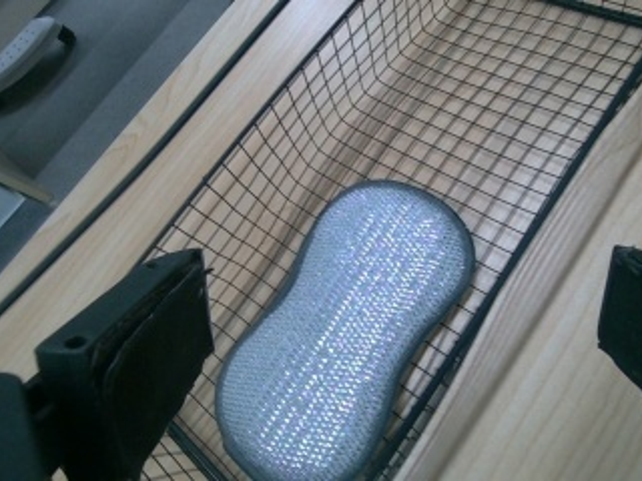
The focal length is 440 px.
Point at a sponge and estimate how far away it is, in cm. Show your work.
Position in the image: (350, 325)
Edges: (277, 301), (401, 370)
Span in pixels = sqrt((401 - 277)^2 + (370 - 301)^2) = 142 px
True span: about 7.8 cm
Distance from the camera = focal length * true span / span in pixels = 440 * 7.8 / 142 = 24.2 cm
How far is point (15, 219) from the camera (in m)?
1.157
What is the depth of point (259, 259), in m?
0.296
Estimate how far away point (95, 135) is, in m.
1.224
